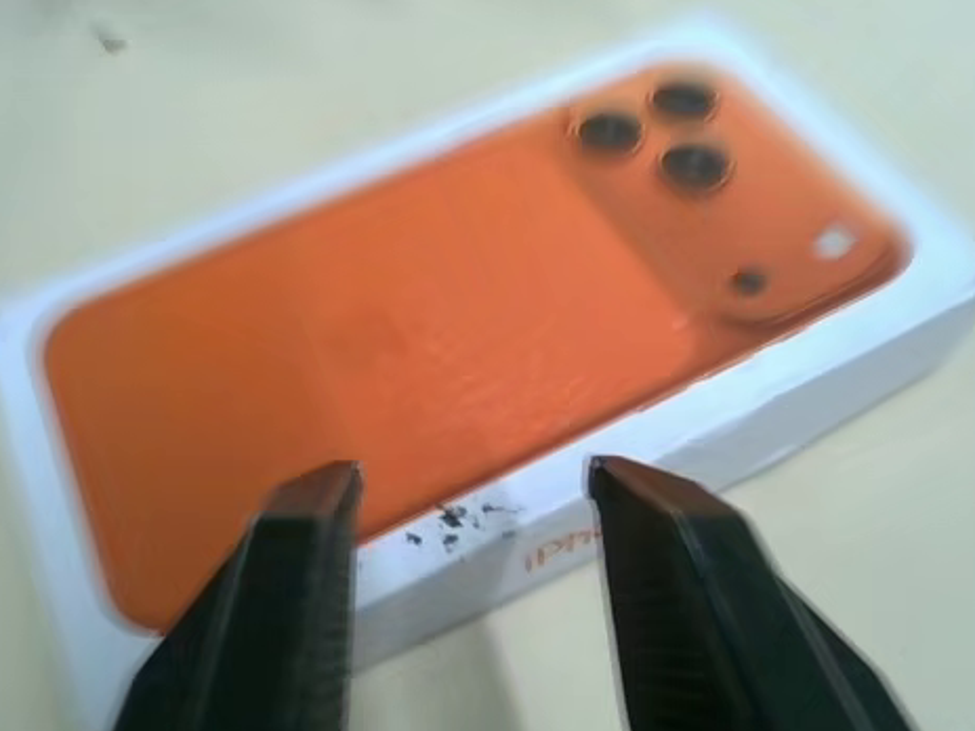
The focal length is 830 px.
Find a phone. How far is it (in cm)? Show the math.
Location: (442, 324)
Edges: (79, 487), (814, 155)
Apparent span = √((814 - 79)² + (487 - 155)²) = 807 px
Real span ≈ 14.5 cm
Depth = focal length × real span / apparent span = 830 × 14.5 / 807 = 14.9 cm
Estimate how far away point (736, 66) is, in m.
0.17
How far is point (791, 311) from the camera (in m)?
0.14
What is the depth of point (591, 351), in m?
0.14
